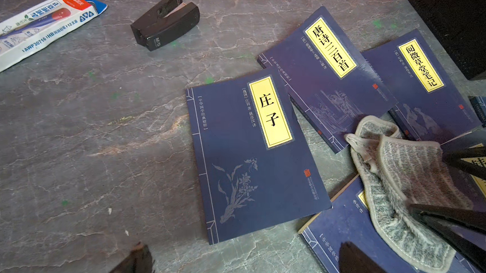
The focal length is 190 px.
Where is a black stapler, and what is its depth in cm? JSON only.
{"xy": [171, 18], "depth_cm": 28.4}
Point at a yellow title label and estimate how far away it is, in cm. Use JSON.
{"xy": [318, 32], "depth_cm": 30.5}
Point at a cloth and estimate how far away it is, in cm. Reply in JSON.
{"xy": [401, 168], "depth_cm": 24.1}
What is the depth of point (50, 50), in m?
0.265
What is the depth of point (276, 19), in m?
0.359
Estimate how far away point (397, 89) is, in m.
0.318
